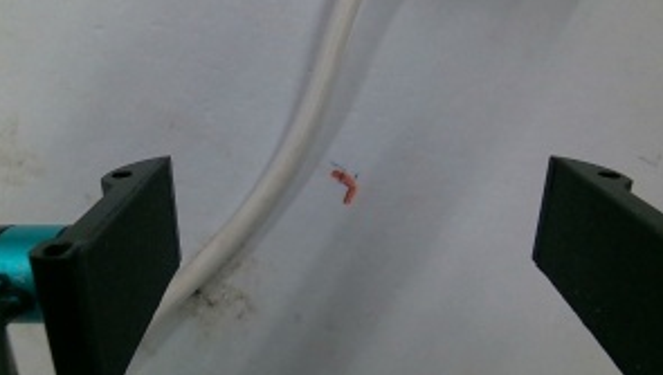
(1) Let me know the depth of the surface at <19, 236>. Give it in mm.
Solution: Maybe 78 millimeters.
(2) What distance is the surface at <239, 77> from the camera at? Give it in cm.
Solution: It's roughly 15.3 centimeters from the lens.
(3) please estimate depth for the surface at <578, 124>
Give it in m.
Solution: 0.163 meters or so.
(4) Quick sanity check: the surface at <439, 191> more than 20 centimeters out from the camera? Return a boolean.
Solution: false
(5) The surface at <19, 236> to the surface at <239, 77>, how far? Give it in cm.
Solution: Best guess: 8.9 centimeters.
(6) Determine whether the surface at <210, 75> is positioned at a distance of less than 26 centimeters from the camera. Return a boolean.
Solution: true
